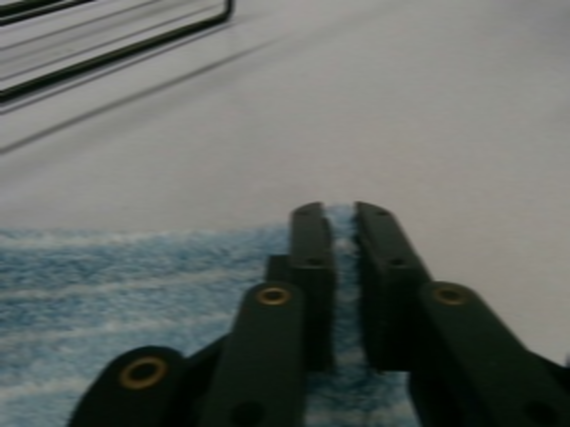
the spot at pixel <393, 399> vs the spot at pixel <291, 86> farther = the spot at pixel <291, 86>
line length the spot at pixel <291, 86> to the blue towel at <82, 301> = 6 inches
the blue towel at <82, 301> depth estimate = 4 inches
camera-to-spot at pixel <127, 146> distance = 7 inches
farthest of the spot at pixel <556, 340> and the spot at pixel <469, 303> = the spot at pixel <556, 340>
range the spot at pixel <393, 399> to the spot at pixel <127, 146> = 6 inches
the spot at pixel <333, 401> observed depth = 3 inches
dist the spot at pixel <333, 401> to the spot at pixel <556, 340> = 4 inches
